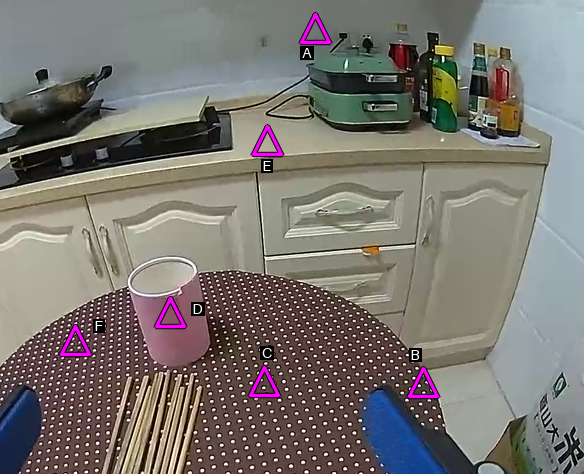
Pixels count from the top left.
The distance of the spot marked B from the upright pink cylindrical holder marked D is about 29.9 centimetres.
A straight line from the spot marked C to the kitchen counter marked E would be 67.8 centimetres long.
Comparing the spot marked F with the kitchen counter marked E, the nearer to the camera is the spot marked F.
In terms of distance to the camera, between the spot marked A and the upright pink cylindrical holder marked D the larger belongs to the spot marked A.
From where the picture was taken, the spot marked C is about 43.1 centimetres away.
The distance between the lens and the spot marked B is 42.3 centimetres.
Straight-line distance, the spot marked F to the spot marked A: 121.9 centimetres.
